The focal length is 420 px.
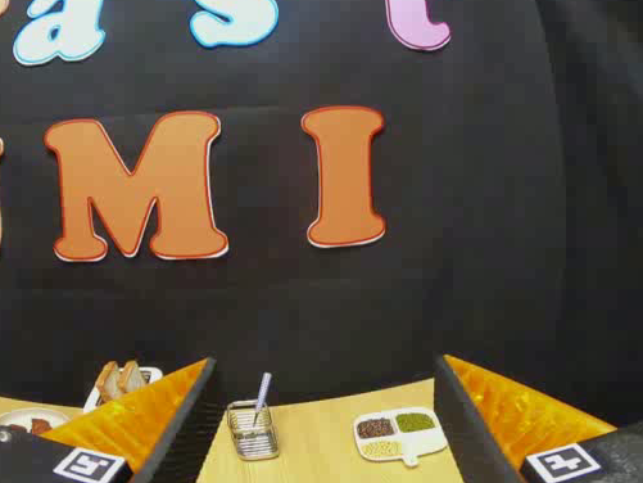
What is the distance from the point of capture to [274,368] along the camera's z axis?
0.80 meters

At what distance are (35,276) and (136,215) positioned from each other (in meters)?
0.29

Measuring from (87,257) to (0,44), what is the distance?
0.59 m

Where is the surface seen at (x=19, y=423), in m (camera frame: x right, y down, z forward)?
(-0.613, 0.456, 0.617)

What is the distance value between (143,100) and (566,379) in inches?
46.52

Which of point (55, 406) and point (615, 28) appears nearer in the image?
point (615, 28)

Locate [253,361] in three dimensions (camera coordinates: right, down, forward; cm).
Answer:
(-13.3, 27.4, 79.4)

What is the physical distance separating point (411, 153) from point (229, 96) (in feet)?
1.21

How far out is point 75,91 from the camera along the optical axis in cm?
66.9

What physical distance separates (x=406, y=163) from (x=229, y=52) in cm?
42.3

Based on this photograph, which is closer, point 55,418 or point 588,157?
point 55,418

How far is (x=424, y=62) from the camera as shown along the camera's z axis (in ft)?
2.53

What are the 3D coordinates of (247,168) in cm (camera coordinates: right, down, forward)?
(-13.4, -14.7, 73.6)

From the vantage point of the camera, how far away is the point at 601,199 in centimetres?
76.9

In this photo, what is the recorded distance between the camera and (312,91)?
29.15 inches

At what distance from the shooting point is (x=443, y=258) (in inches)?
32.42

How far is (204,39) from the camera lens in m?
0.70

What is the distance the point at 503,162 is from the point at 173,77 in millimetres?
698

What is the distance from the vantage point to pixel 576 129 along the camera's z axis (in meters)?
0.80

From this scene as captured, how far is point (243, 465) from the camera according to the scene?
1.994 ft
